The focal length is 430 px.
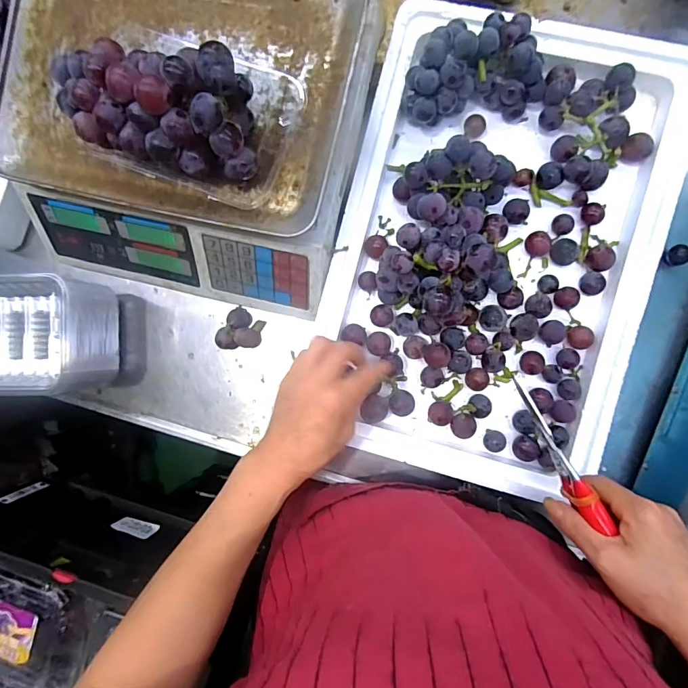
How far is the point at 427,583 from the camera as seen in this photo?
0.846 feet

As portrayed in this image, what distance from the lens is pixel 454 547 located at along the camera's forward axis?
29.6 centimetres

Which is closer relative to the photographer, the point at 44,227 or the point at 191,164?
the point at 191,164

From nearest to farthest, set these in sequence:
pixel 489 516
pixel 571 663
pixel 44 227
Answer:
pixel 571 663, pixel 489 516, pixel 44 227

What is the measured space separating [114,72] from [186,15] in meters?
0.143

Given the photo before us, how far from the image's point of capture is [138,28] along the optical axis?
1.305ft

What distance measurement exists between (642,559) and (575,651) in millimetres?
120

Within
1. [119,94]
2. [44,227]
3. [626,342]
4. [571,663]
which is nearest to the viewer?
[571,663]

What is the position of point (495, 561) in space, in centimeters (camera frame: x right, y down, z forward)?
(10.1, 14.4, 28.3)

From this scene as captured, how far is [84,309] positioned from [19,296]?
0.072 meters

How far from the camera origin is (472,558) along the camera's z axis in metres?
0.284

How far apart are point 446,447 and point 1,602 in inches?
23.02

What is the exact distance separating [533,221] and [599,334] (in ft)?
0.431

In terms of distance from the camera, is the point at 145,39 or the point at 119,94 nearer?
the point at 119,94

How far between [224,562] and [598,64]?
55.5 cm

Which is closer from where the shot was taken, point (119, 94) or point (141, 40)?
point (119, 94)

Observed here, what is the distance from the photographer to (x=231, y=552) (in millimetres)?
316

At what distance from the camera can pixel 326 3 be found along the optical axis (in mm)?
372

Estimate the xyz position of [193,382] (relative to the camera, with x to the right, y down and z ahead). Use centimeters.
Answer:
(-17.6, 4.5, 49.5)

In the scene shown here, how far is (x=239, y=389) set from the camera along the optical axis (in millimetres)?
490

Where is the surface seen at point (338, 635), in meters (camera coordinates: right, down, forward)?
(-0.003, 0.149, 0.218)

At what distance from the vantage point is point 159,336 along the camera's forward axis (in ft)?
1.650

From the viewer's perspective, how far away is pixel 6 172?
16.05 inches
